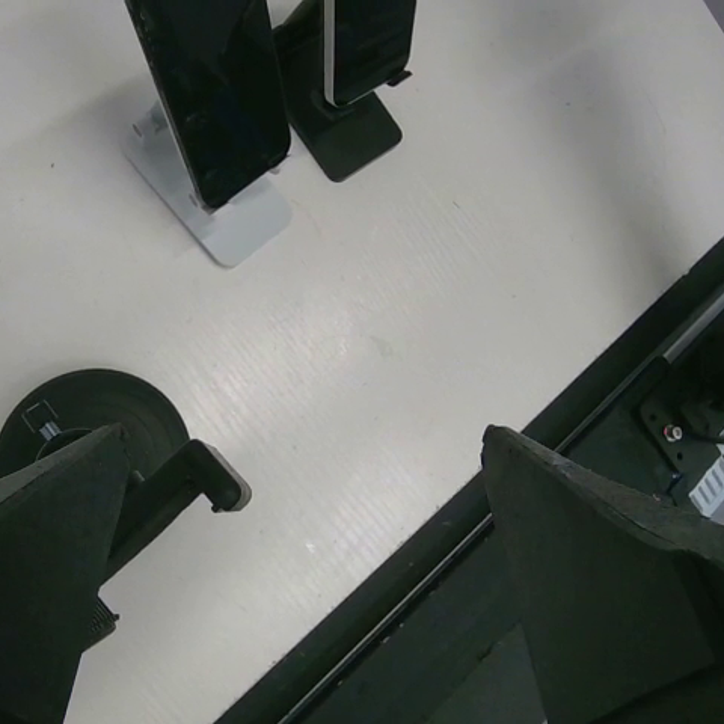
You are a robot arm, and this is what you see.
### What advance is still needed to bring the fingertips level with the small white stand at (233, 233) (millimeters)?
243mm

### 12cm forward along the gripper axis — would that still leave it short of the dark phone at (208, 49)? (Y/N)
Y

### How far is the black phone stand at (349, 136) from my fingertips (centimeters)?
34.2cm

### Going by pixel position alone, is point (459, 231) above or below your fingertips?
above

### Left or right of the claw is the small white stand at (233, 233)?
left

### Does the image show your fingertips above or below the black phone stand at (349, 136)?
below

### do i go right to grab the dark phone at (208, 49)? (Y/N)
N

